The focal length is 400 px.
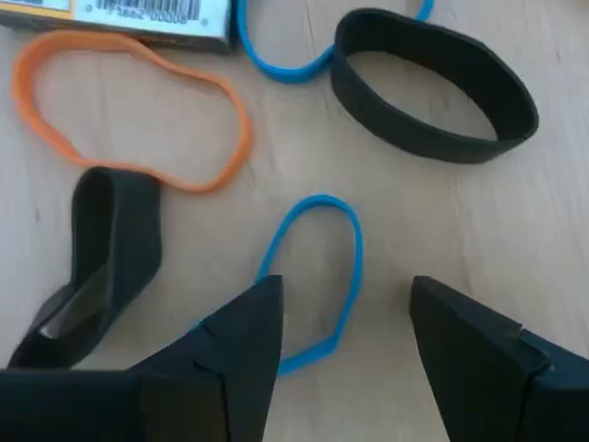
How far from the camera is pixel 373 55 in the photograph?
0.356 feet

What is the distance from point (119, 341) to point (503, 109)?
121 mm

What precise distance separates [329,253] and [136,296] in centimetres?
5.3

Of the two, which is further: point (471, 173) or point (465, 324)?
point (471, 173)

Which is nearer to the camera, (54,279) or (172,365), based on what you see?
(172,365)

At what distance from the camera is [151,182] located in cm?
11.2

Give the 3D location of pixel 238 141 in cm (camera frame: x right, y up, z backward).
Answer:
(-1.6, 2.2, -11.4)

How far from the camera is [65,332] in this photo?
0.329ft

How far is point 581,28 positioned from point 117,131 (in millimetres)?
136

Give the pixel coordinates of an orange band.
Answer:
(135,111)

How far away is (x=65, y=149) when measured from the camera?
4.60 inches

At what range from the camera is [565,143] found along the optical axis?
0.349ft

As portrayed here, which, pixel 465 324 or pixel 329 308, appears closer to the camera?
pixel 465 324

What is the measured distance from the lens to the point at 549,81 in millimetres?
108

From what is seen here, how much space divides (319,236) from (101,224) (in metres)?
0.056

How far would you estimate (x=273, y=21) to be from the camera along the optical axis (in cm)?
11.5

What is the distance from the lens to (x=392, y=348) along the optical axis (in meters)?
0.106

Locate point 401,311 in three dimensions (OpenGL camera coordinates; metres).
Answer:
(0.029, -0.025, -0.107)
